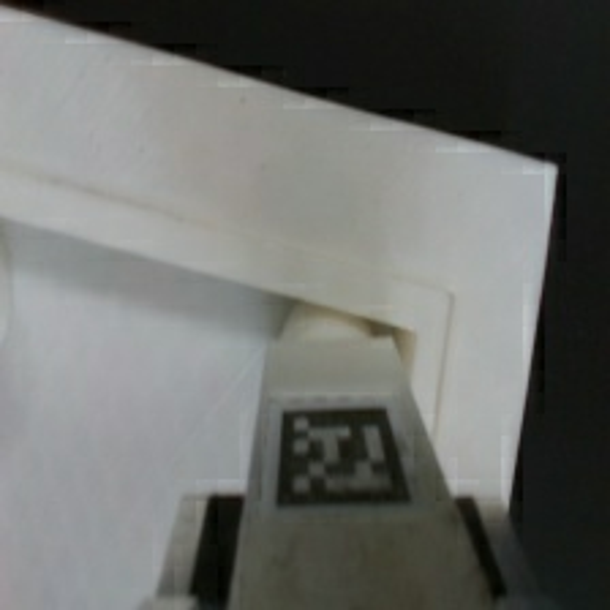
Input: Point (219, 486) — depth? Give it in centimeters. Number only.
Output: 14.2
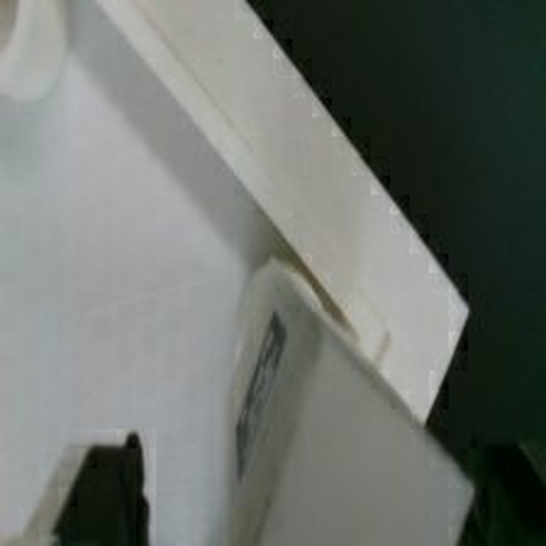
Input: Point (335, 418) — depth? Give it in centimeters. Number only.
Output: 6.2
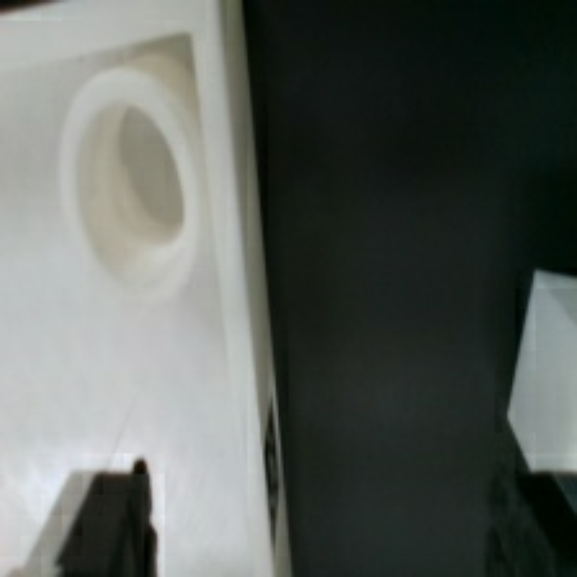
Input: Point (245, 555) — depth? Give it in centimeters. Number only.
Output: 15.1
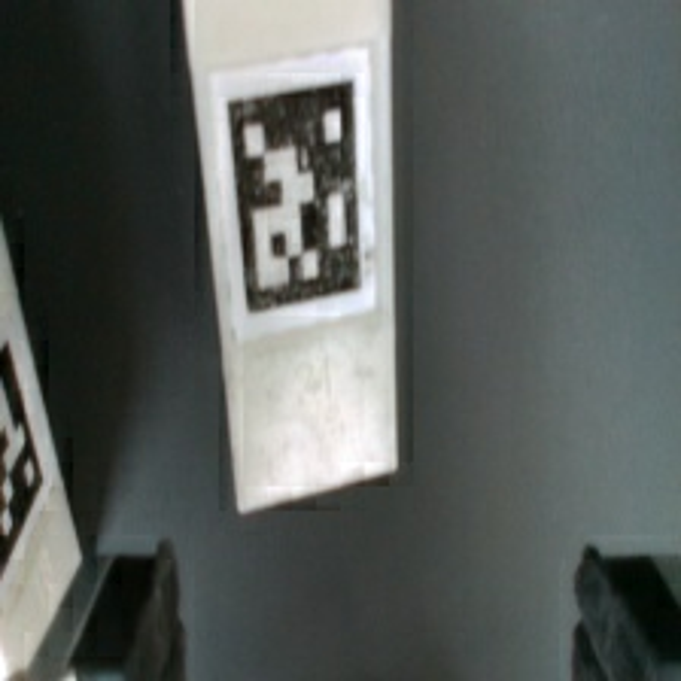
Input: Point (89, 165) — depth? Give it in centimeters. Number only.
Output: 10.0
